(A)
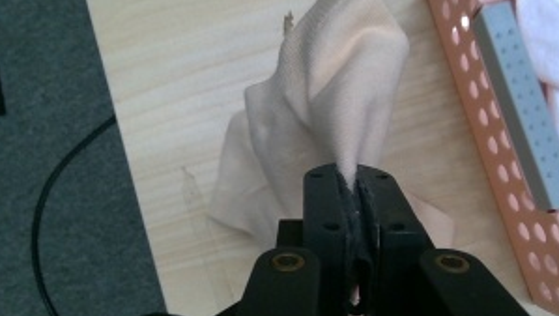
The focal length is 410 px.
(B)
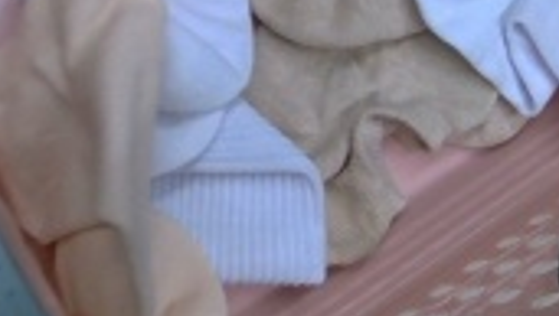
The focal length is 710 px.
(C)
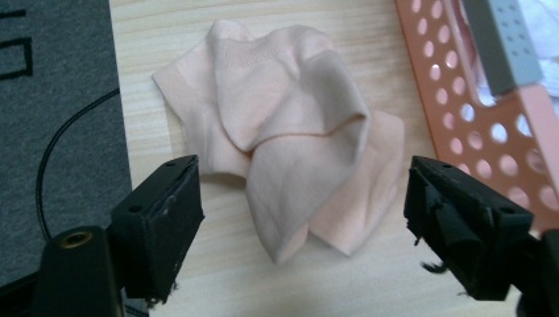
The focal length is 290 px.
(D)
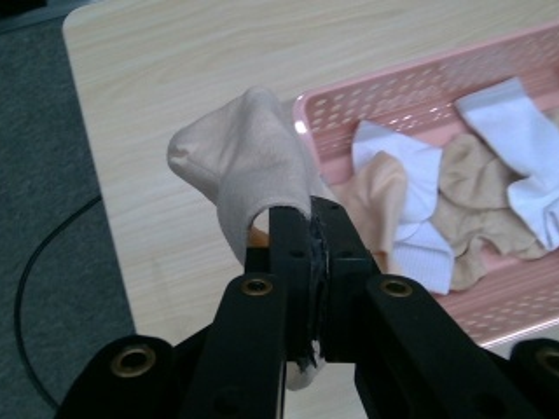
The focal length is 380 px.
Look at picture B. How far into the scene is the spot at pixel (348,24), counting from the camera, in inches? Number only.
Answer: 9.8
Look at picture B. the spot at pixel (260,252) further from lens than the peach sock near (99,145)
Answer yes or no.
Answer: Yes
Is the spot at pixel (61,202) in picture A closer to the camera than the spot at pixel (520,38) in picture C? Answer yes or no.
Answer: No
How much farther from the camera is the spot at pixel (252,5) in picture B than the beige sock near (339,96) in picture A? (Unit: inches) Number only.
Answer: 5.0
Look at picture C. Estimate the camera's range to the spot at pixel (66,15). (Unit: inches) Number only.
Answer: 33.6
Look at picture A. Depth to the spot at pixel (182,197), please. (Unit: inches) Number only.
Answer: 9.1
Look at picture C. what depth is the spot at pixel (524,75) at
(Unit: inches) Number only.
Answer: 4.1
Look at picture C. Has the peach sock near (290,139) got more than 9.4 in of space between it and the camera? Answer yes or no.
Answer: No
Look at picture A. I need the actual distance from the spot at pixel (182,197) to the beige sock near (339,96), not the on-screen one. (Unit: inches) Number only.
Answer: 5.5
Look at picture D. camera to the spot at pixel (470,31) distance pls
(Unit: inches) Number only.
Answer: 15.6
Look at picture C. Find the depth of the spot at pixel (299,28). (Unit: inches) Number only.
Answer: 6.9
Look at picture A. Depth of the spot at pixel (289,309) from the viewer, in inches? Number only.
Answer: 2.4
